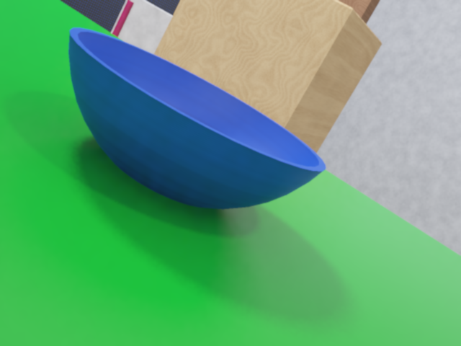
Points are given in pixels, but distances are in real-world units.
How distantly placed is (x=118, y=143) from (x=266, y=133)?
0.309 ft

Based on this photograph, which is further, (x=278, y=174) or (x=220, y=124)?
(x=220, y=124)

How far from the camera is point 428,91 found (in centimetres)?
344.8

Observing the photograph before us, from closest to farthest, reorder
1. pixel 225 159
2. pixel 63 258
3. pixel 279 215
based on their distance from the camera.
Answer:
1. pixel 63 258
2. pixel 225 159
3. pixel 279 215

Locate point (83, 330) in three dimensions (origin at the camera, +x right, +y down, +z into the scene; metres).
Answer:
(-0.029, 0.032, 0.111)

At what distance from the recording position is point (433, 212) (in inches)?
129.51

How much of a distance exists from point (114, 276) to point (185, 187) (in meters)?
0.058

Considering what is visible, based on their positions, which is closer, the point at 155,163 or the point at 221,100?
the point at 155,163

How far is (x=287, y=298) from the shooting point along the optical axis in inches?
6.96

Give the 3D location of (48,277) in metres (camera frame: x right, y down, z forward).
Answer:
(-0.040, 0.023, 0.121)

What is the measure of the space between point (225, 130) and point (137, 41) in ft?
6.975

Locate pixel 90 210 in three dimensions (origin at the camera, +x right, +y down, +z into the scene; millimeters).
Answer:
(-41, 11, 161)

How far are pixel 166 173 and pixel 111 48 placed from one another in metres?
0.083

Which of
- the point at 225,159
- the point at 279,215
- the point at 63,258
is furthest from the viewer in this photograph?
the point at 279,215

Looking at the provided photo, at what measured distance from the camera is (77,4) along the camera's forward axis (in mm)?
3278

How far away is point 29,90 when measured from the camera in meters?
0.238

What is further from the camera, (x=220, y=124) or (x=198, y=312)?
(x=220, y=124)

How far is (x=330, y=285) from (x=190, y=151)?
0.079m

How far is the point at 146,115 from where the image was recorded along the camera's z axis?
0.169m

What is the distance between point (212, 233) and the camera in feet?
0.641

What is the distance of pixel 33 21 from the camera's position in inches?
15.30

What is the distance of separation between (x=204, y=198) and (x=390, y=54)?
12.224 feet

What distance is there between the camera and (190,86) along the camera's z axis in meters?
0.268
